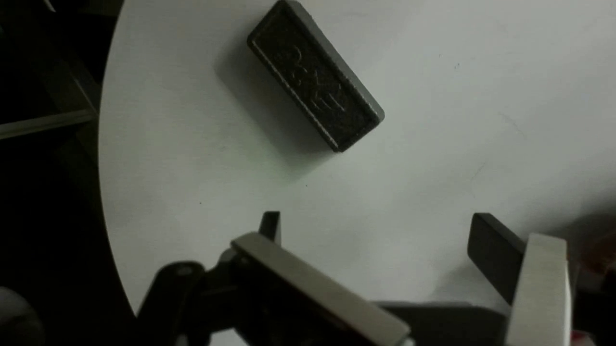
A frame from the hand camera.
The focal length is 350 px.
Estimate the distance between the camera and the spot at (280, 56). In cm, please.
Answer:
29.0 cm
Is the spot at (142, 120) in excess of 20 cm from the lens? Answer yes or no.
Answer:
Yes
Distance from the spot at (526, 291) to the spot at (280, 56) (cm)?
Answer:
24.9 cm
